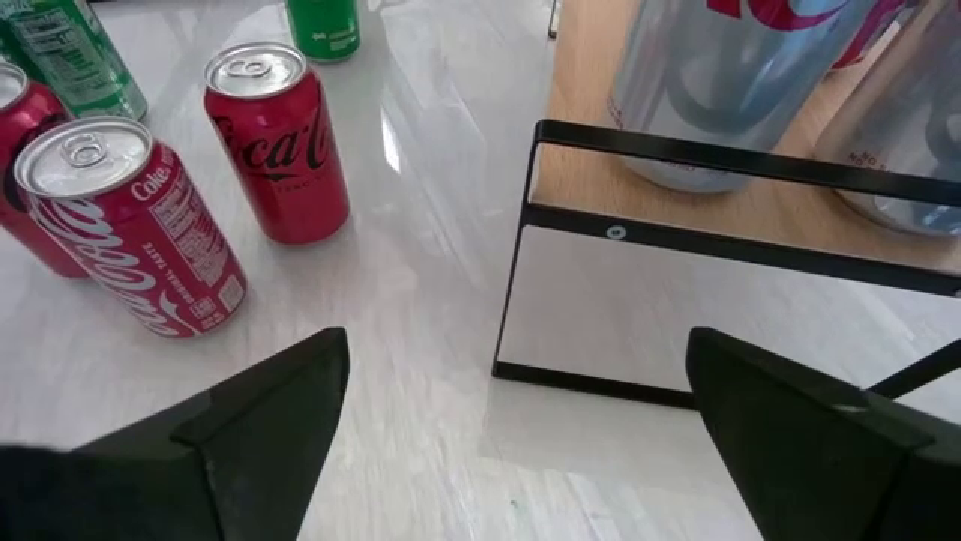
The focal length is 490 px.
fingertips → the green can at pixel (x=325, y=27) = 44.6 centimeters.
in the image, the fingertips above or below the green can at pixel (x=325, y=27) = Below.
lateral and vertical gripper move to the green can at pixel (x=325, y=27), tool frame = Left by 15.6 centimeters / up by 10.9 centimeters.
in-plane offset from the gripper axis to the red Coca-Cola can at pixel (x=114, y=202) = Left by 17.0 centimeters / up by 1.0 centimeters.
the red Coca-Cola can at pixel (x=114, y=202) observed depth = 21.0 centimeters.
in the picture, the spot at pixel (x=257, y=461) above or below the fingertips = Below.
